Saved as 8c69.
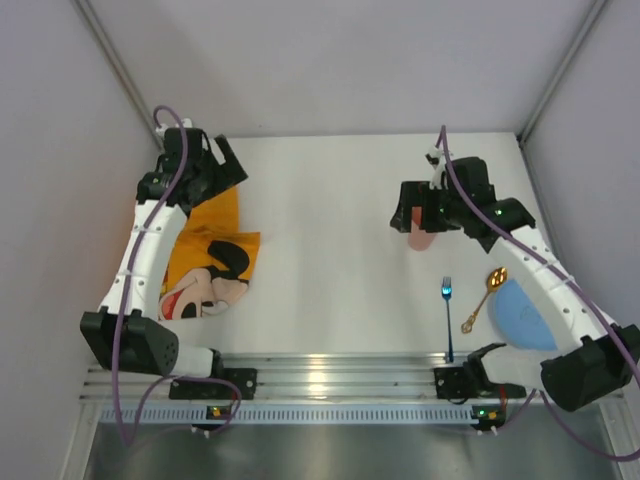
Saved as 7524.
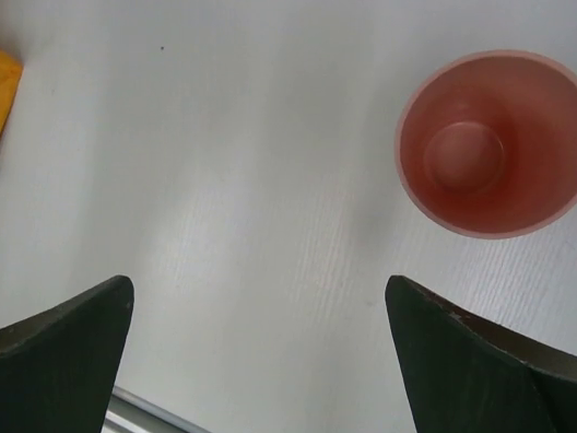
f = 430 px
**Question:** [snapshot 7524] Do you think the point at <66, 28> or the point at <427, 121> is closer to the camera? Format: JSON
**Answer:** {"answer": "point at <427, 121>"}

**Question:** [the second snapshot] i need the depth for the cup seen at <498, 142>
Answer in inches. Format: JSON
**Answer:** {"answer_in": 12.3}

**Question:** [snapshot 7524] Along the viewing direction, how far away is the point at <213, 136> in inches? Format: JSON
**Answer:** {"answer_in": 14.7}

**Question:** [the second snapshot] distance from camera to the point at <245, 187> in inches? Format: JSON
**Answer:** {"answer_in": 14.6}

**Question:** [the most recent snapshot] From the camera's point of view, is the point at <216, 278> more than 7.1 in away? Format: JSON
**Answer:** {"answer": true}

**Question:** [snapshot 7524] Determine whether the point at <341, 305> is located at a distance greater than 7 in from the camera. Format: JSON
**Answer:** {"answer": true}

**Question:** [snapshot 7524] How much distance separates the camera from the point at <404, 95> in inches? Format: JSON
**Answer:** {"answer_in": 12.9}

